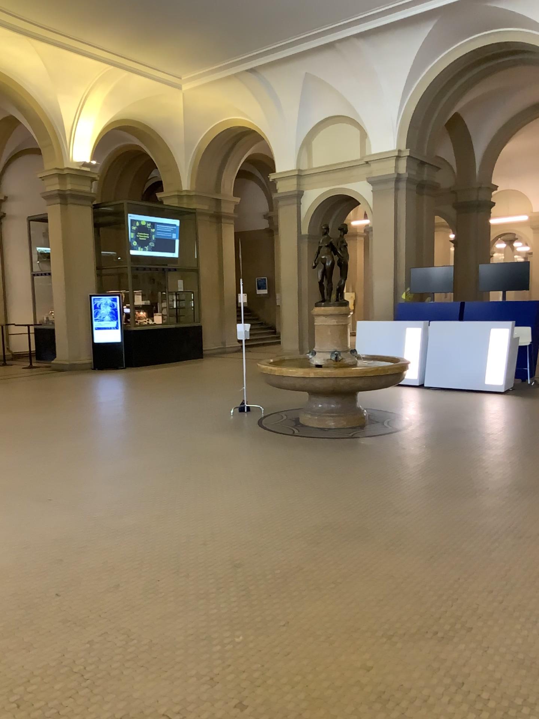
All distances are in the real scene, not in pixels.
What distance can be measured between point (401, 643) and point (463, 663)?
0.92 feet

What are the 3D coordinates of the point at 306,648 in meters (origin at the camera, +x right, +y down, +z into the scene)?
(0.17, 1.35, 2.72)

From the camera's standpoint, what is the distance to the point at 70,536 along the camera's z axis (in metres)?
4.05

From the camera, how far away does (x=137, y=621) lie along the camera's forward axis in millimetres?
2982

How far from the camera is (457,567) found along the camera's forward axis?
347 centimetres

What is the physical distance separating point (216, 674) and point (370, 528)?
181 cm

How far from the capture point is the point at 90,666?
263 centimetres

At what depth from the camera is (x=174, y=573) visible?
350cm

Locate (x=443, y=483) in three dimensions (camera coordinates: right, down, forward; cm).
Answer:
(144, 108, 491)

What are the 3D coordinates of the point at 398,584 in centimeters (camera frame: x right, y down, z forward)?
(72, 128, 329)

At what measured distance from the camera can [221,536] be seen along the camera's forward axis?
13.2 ft

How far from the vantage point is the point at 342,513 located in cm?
437

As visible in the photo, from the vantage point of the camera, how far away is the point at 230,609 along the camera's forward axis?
3068mm

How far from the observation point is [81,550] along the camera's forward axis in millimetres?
3834
